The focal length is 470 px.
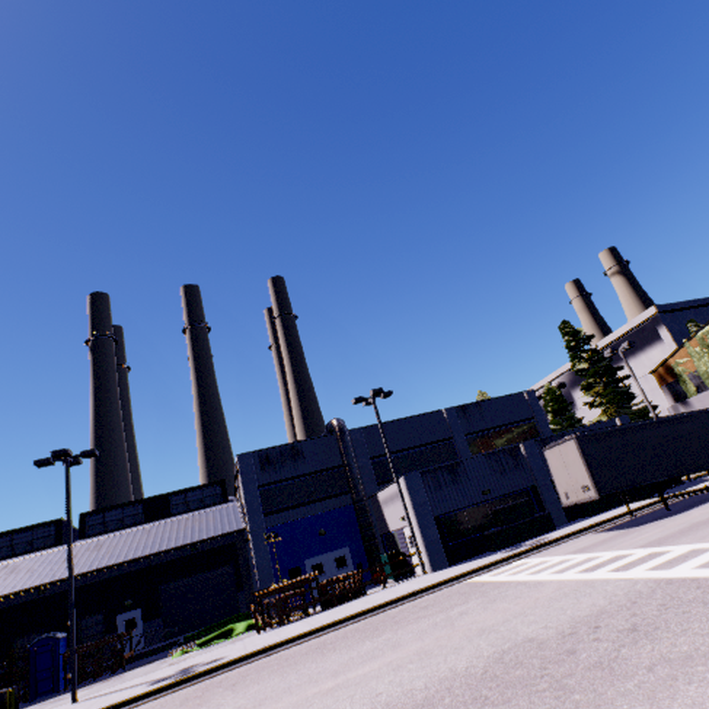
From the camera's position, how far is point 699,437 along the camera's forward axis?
72.3 feet

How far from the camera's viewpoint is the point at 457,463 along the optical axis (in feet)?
88.4

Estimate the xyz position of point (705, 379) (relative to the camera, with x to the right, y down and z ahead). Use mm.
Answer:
(22906, 1714, 29070)

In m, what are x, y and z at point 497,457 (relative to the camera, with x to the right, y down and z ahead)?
(8.62, 6.27, 27.63)

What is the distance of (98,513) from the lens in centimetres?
3834

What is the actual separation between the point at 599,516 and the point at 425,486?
9545mm

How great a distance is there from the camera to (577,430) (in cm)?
2971

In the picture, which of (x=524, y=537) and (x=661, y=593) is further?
(x=524, y=537)

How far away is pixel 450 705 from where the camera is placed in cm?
724

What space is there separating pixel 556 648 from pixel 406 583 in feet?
53.1

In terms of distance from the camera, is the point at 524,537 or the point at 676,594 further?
the point at 524,537

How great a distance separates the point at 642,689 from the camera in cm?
569

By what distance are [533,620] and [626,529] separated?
11.6 m

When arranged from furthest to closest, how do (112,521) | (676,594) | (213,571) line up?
1. (112,521)
2. (213,571)
3. (676,594)

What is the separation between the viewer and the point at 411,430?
35863 millimetres

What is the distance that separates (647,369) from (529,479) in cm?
3227

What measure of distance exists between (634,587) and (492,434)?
2768 centimetres

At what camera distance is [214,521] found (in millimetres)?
34063

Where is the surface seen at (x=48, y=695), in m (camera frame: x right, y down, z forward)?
(-16.59, 18.67, 27.10)

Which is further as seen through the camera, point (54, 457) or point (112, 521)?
point (112, 521)

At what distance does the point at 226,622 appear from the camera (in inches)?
1152

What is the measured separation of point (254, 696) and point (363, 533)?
19.5 meters

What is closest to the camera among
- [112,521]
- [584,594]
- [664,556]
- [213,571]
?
[584,594]
